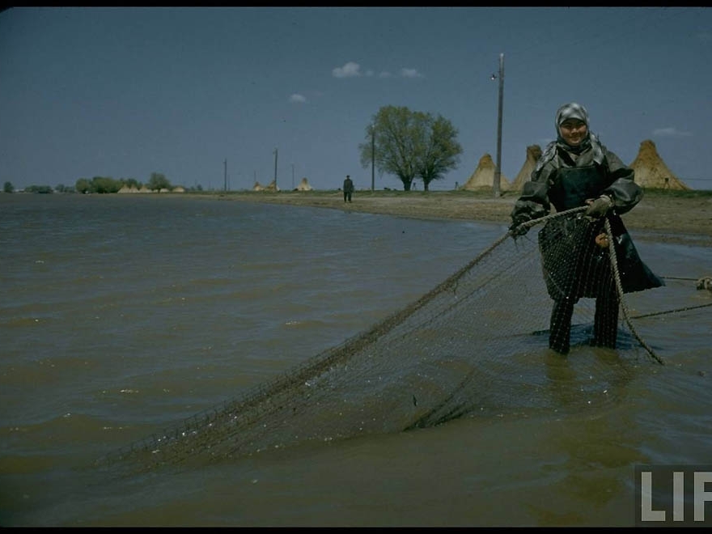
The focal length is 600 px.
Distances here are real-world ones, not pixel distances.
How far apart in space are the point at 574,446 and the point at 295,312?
3.47 metres

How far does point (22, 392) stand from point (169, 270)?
4830 mm

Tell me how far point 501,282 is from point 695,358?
130cm

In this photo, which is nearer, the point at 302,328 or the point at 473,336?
the point at 473,336

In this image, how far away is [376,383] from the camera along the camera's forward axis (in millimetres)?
3419

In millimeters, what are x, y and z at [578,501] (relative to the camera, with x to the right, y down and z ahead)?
(815, 856, 2177)

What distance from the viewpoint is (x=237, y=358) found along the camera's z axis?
13.9ft

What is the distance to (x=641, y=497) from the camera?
2.17 metres

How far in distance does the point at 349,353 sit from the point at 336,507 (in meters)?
0.95

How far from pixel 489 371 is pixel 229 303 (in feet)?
10.8

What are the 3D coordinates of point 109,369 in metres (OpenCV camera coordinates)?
(-1.64, 0.68, 3.99)

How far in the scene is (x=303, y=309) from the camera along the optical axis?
5.85 metres

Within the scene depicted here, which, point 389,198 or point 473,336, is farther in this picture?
point 389,198

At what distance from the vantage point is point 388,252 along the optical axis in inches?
419

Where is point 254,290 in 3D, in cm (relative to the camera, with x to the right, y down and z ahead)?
(-117, 27, 690)

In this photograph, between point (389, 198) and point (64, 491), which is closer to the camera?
point (64, 491)

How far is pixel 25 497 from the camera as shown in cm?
242

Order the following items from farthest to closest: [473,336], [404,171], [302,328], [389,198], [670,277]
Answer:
[404,171] > [389,198] > [670,277] > [302,328] > [473,336]

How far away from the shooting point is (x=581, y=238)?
12.5 ft

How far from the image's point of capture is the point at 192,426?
9.03 ft

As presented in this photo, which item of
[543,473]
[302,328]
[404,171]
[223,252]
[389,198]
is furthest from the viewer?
[404,171]

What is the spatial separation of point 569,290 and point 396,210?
19.9 m

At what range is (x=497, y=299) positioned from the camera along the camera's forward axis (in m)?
4.00
